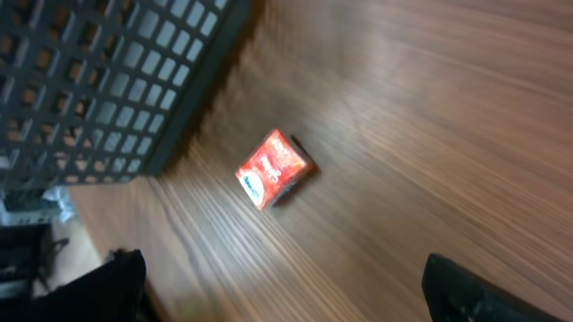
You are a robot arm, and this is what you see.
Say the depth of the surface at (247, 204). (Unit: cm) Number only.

34.5

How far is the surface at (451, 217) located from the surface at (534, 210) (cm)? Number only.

5.3

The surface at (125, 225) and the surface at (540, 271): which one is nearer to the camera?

surface at (540, 271)

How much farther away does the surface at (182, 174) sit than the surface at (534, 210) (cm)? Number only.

20.4

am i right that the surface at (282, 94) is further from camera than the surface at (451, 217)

yep

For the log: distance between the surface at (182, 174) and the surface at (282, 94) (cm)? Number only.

18.8

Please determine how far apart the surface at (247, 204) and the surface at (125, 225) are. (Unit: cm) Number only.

25.5

